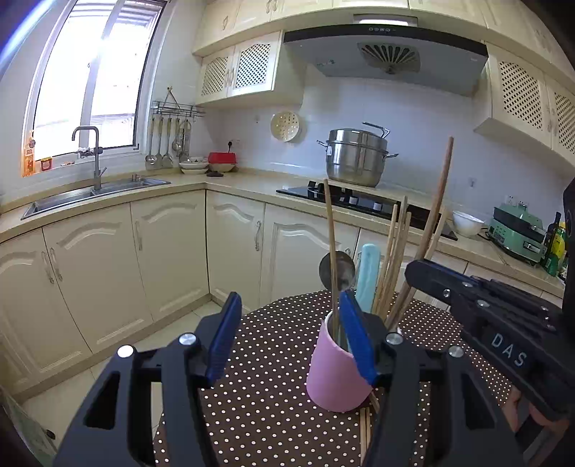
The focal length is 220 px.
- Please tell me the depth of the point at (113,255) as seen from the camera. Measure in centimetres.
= 71.1
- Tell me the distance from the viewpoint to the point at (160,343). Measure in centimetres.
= 94.0
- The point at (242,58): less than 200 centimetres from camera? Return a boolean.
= true
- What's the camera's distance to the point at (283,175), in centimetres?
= 137.3
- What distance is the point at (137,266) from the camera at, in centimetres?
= 83.4
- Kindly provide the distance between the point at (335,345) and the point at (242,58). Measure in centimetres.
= 150.4
